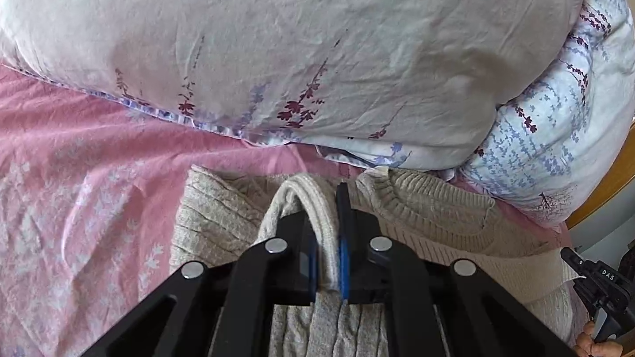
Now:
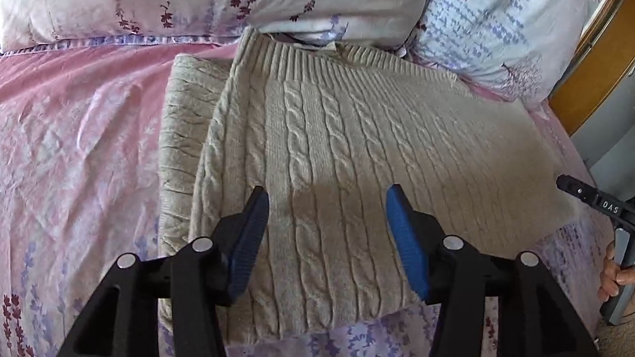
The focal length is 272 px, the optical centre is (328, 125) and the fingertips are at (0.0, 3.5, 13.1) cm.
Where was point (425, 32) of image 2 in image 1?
[480, 158]
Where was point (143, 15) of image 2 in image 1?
[154, 98]
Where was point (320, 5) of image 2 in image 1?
[391, 135]
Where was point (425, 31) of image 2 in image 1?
[481, 157]
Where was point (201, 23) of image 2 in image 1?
[233, 122]
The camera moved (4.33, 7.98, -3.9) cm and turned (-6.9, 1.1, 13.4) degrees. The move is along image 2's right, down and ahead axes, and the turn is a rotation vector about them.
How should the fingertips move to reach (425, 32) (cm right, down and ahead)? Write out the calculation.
Match in image 1: (480, 158)
Lens distortion: too large to triangulate
Depth by eye ≈ 30.7 cm
Right of the camera ≈ 12.0 cm
Down from the camera ≈ -11.5 cm
From the fingertips = (right, down, depth) - fingertips = (12.0, -11.5, 30.7) - (0.0, 3.5, 13.1) = (12.0, -15.0, 17.6) cm
Is that point where the fingertips would close? no
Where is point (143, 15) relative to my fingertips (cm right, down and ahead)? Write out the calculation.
Match in image 1: (154, 98)
Lens distortion: too large to triangulate
Depth by eye ≈ 16.7 cm
Right of the camera ≈ -14.8 cm
Down from the camera ≈ -8.8 cm
From the fingertips = (right, down, depth) - fingertips = (-14.8, -8.8, 16.7) - (0.0, 3.5, 13.1) = (-14.8, -12.3, 3.6) cm
Is that point where the fingertips would close? no
